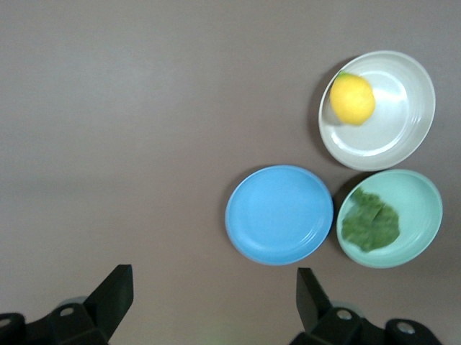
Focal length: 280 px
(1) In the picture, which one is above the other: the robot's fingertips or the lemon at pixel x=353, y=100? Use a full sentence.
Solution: In the picture, the lemon at pixel x=353, y=100 is above the robot's fingertips.
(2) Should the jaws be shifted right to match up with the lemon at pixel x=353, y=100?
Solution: Yep.
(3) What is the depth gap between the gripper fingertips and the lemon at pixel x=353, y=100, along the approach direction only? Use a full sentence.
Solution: The forward offset of the lemon at pixel x=353, y=100 from the gripper's fingertips along the gripper's axis is 10.8 in.
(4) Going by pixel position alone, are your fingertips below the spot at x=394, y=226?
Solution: Yep.
